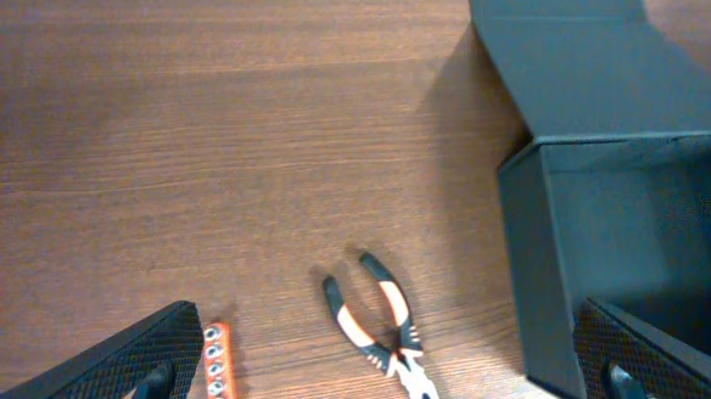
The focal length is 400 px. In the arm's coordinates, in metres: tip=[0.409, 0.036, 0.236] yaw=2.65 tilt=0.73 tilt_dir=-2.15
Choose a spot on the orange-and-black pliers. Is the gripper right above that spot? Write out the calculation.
Orange-and-black pliers: at (393, 361)
Where the gripper would land: (365, 300)
Error right in the picture ≈ 0.023 m
Error up in the picture ≈ -0.045 m
Picture right, in the arm's axes = (cos(yaw), sin(yaw)) = (cos(2.65), sin(2.65)) = (-0.882, 0.472)
Picture up, in the arm's axes = (-sin(yaw), cos(yaw)) = (-0.472, -0.882)
Move = error right * picture right + error up * picture up = 0.023 * (-0.882, 0.472) + (-0.045) * (-0.472, -0.882) = (0.001, 0.051) m
Goal = tip + move = (0.409, 0.036) + (0.001, 0.051) = (0.410, 0.087) m
Length of the move = sqrt(0.001^2 + 0.051^2) = 0.051 m
Lined up (within 0.02 m)? 0.051 >= 0.02, so no
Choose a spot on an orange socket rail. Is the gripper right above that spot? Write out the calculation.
Orange socket rail: at (220, 381)
Where the gripper would land: (365, 300)
Error right in the picture ≈ -0.107 m
Error up in the picture ≈ -0.060 m
Picture right, in the arm's axes = (cos(yaw), sin(yaw)) = (cos(2.65), sin(2.65)) = (-0.882, 0.472)
Picture up, in the arm's axes = (-sin(yaw), cos(yaw)) = (-0.472, -0.882)
Move = error right * picture right + error up * picture up = -0.107 * (-0.882, 0.472) + (-0.060) * (-0.472, -0.882) = (0.123, 0.002) m
Goal = tip + move = (0.409, 0.036) + (0.123, 0.002) = (0.532, 0.038) m
Length of the move = sqrt(0.123^2 + 0.002^2) = 0.123 m
Lined up (within 0.02 m)? 0.123 >= 0.02, so no
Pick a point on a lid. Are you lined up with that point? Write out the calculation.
Lid: at (604, 84)
Where the gripper would land: (365, 300)
Error right in the picture ≈ 0.202 m
Error up in the picture ≈ 0.184 m
Picture right, in the arm's axes = (cos(yaw), sin(yaw)) = (cos(2.65), sin(2.65)) = (-0.882, 0.472)
Picture up, in the arm's axes = (-sin(yaw), cos(yaw)) = (-0.472, -0.882)
Move = error right * picture right + error up * picture up = 0.202 * (-0.882, 0.472) + 0.184 * (-0.472, -0.882) = (-0.265, -0.067) m
Goal = tip + move = (0.409, 0.036) + (-0.265, -0.067) = (0.144, -0.031) m
Length of the move = sqrt((-0.265)^2 + (-0.067)^2) = 0.273 m
Lined up (within 0.02 m)? 0.273 >= 0.02, so no
